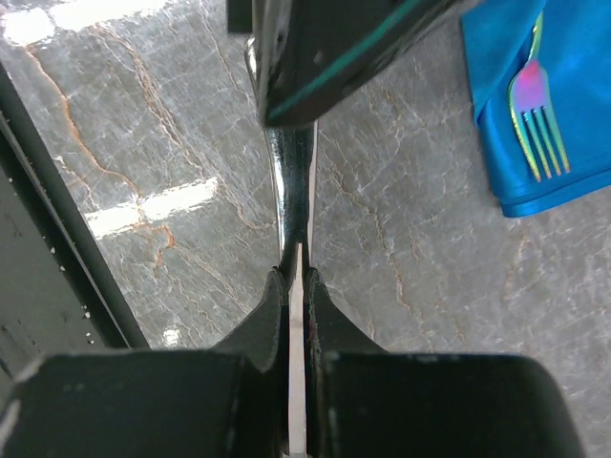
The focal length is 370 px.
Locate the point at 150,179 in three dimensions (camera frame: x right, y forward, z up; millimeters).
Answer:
(-83, 201, 27)

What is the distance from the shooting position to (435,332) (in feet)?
0.865

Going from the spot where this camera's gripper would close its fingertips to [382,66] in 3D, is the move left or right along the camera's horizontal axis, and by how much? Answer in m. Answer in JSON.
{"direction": "right", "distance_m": 0.018}

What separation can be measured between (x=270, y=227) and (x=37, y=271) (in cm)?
13.5

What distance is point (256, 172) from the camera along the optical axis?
0.207 meters

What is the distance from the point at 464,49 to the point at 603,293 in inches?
8.26

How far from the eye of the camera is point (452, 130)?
0.213 meters

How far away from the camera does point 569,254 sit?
255mm

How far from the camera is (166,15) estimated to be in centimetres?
17.5

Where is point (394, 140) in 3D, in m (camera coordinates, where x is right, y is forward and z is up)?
(0.051, 0.211, 0.050)

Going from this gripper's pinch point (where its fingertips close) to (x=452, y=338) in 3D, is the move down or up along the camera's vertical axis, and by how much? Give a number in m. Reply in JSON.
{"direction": "down", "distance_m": 0.057}

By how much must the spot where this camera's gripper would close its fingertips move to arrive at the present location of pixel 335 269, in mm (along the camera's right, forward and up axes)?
(22, 86, -4)

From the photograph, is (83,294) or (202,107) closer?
(202,107)

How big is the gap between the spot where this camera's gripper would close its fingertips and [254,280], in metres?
0.087

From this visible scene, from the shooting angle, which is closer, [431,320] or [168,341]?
[168,341]

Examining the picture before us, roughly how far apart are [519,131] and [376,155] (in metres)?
0.078

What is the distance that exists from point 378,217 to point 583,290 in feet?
0.562

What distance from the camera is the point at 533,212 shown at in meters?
0.212

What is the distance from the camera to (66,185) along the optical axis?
0.645ft

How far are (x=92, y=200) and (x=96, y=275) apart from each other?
0.151 ft

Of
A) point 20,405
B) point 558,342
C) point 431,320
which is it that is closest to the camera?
point 20,405

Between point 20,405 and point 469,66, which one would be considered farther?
point 469,66

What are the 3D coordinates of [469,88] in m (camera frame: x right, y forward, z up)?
(0.092, 0.206, 0.079)

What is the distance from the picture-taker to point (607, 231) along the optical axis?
0.827 ft

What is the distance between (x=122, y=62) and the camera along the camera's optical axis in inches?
7.08

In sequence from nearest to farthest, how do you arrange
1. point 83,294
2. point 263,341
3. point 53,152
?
point 263,341, point 53,152, point 83,294

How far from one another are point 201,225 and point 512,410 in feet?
0.653
